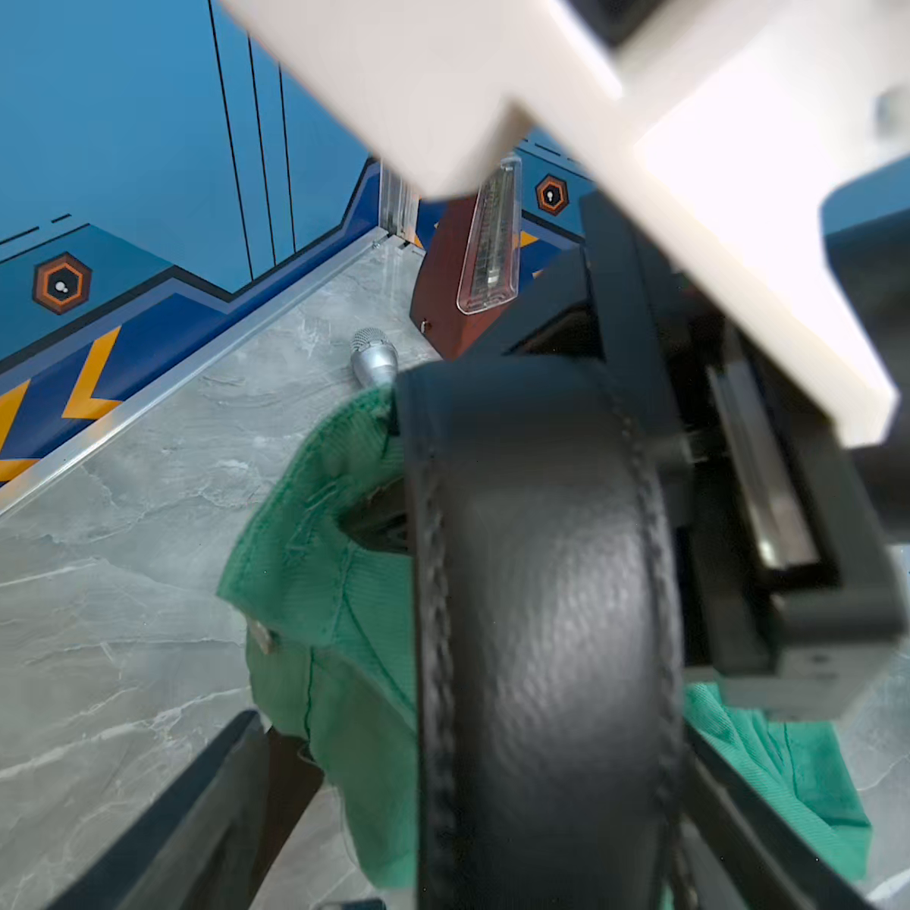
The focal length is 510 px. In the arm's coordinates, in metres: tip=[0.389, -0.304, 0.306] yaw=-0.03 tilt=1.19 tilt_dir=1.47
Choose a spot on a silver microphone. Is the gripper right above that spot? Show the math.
Silver microphone: at (372, 352)
Spot straight below the gripper: (382, 861)
Offset right in the image ≈ -0.048 m
Offset up in the image ≈ 0.378 m
Image right, in the arm's axes = (cos(yaw), sin(yaw)) = (cos(-0.03), sin(-0.03)) = (1.000, -0.030)
Image up, in the arm's axes = (-sin(yaw), cos(yaw)) = (0.030, 1.000)
Move = offset right × image right + offset up × image up = -0.048 × (1.000, -0.030) + 0.378 × (0.030, 1.000) = (-0.037, 0.379) m
Target = tip + move = (0.389, -0.304) + (-0.037, 0.379) = (0.352, 0.075) m
Distance to move = √((-0.037)² + 0.379²) = 0.381 m
Lined up (within 0.02 m)? 0.381 ≥ 0.02, so no
